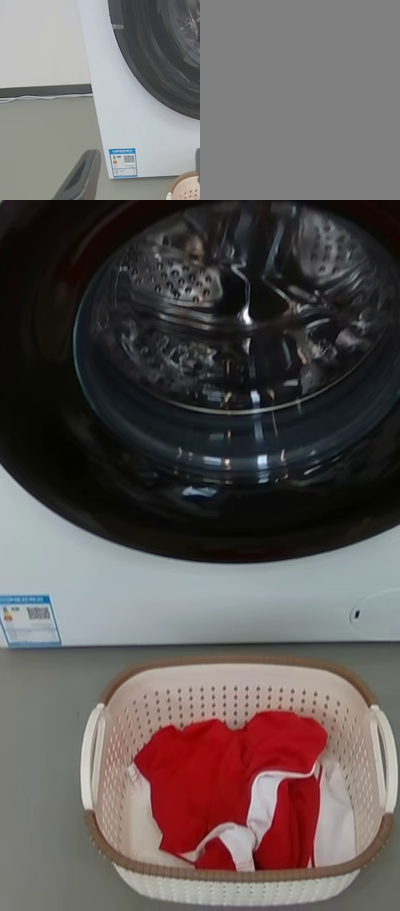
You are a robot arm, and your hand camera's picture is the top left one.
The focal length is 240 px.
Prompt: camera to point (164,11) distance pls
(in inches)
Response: Close to 17.7 inches.

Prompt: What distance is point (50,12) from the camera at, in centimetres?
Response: Maybe 120.8 centimetres.

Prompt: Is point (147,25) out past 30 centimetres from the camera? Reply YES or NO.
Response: YES

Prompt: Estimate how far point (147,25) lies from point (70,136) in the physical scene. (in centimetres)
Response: Approximately 61.3 centimetres.

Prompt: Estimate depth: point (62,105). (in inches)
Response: It's 46.7 inches away.

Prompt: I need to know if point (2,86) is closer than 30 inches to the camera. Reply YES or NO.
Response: NO

